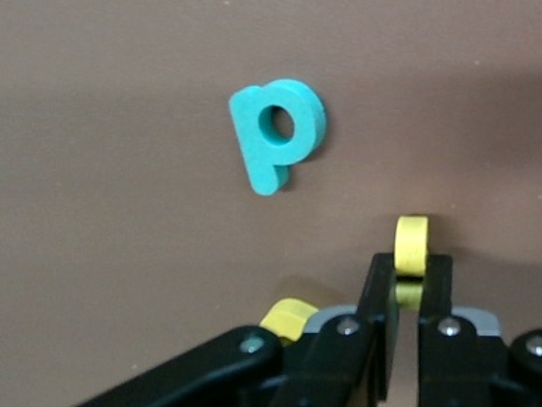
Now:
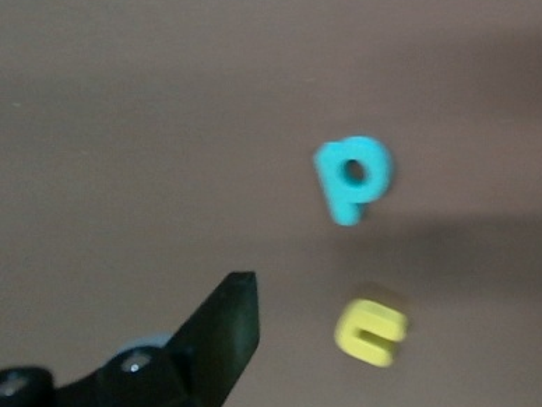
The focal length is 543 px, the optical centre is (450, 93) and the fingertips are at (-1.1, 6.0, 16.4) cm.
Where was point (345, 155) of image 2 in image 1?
[269, 100]
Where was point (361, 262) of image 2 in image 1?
[285, 247]
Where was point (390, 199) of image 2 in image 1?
[322, 163]
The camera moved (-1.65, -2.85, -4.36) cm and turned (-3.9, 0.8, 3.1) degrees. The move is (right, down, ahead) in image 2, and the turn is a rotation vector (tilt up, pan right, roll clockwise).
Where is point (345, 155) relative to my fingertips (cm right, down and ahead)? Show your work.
Match in image 1: (269, 100)
Lens distortion: small
Without the rotation = (269, 100) rotated by (3.9, -0.8, -3.1) degrees = (260, 73)
Parallax in x = 260 - 345 = -85 px
Pixels from centre = 260 - 450 = -190 px
Depth = (focal length * move right - pixels from centre * move ahead) / parallax = (543 * (-1.65) - (-190) * (-4.36)) / (-85) = (-895.95 - 828.4) / (-85) = -1724.35 / (-85) = 20.3 cm
Right of the camera = (x - centre x) * depth / focal length = (345 - 450) * 20.3 / 543 = -3.9 cm
Down from the camera = (y - centre y) * depth / focal length = (155 - 93) * 20.3 / 543 = 2.3 cm
From the fingertips = (right, down, depth) - fingertips = (-3.9, 2.3, 20.3) - (-1.1, 6.0, 16.4) = (-2.8, -3.7, 3.9) cm
Is that point where the fingertips would close? no
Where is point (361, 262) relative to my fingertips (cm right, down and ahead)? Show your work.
Match in image 1: (285, 247)
Lens distortion: small
Without the rotation = (285, 247) rotated by (3.9, -0.8, -3.1) degrees = (287, 217)
Parallax in x = 287 - 361 = -74 px
Pixels from centre = 287 - 450 = -163 px
Depth = (focal length * move right - pixels from centre * move ahead) / parallax = (543 * (-1.65) - (-163) * (-4.36)) / (-74) = (-895.95 - 710.68) / (-74) = -1606.63 / (-74) = 21.7 cm
Right of the camera = (x - centre x) * depth / focal length = (361 - 450) * 21.7 / 543 = -3.6 cm
Down from the camera = (y - centre y) * depth / focal length = (262 - 93) * 21.7 / 543 = 6.8 cm
From the fingertips = (right, down, depth) - fingertips = (-3.6, 6.8, 21.7) - (-1.1, 6.0, 16.4) = (-2.5, 0.8, 5.3) cm
Is that point where the fingertips would close? no
